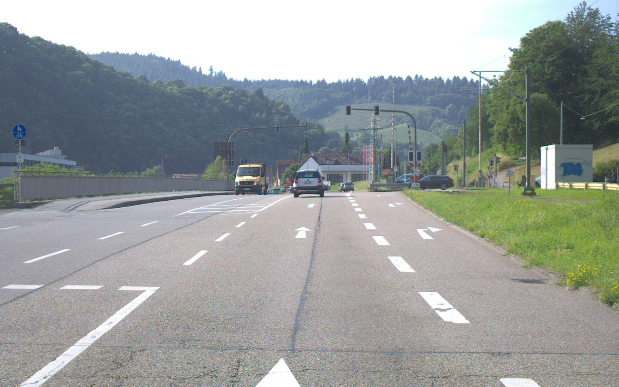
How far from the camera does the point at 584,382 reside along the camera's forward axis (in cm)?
798

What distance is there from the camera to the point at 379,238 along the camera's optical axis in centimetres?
2326

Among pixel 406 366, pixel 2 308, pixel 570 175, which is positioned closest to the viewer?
pixel 406 366

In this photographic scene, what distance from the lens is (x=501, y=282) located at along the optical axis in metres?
14.9

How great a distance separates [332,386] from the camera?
300 inches

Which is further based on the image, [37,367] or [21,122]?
[21,122]

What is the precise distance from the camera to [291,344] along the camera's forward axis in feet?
30.5

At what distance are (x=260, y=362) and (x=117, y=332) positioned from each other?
1817 mm

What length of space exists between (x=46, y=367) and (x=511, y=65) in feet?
194

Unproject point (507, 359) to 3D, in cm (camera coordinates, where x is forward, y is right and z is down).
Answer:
(885, 161, 135)

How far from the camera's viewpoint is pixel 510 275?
52.8ft

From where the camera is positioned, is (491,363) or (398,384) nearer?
(398,384)

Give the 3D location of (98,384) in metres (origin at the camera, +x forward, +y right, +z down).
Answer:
(7.55, -1.43, 1.32)

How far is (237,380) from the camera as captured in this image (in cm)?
776

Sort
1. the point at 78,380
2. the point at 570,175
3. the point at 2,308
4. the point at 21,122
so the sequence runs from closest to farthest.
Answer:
1. the point at 78,380
2. the point at 2,308
3. the point at 21,122
4. the point at 570,175

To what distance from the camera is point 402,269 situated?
16580mm

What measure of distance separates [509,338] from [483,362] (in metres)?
1.36

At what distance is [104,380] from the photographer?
299 inches

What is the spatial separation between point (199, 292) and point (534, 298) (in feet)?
13.0

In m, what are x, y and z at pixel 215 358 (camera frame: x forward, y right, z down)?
(8.58, -0.71, 1.30)

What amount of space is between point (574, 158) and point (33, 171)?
131 feet

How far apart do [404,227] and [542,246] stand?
838 cm

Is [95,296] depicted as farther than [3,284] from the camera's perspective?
No
